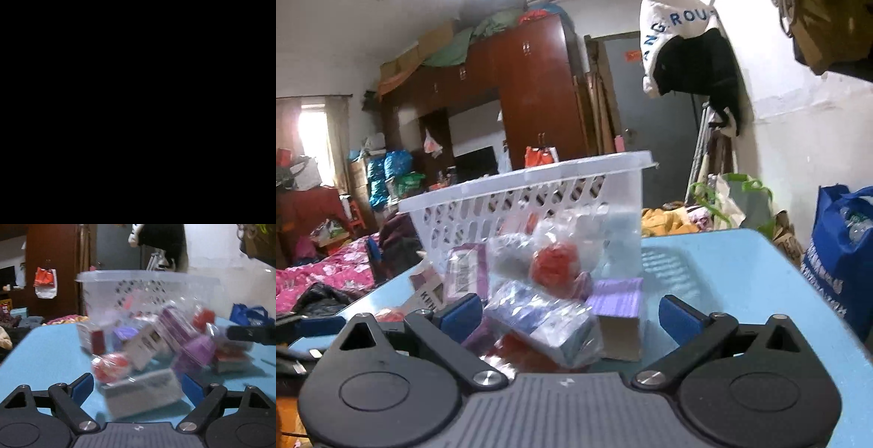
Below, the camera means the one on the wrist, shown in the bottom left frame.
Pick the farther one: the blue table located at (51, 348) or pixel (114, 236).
Pixel (114, 236)

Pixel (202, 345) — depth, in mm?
195 mm

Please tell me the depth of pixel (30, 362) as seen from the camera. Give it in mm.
234 mm

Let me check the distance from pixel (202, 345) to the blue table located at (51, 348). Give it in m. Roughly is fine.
0.26 m

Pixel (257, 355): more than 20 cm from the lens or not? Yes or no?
Yes

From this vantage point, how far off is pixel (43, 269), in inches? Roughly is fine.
80 in

